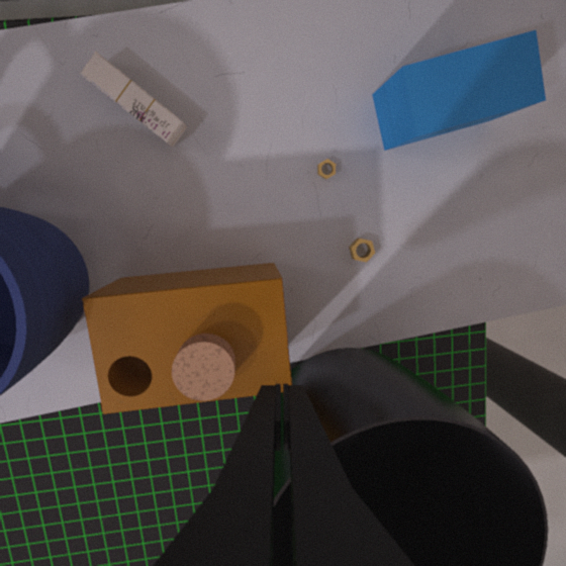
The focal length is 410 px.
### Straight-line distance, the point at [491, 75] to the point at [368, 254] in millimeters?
106

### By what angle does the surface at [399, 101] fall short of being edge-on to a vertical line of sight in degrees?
0

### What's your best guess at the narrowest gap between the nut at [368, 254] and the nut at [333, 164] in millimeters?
39

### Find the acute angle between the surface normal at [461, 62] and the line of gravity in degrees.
0

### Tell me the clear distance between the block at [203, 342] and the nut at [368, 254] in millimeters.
46

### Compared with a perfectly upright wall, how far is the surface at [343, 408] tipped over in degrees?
2

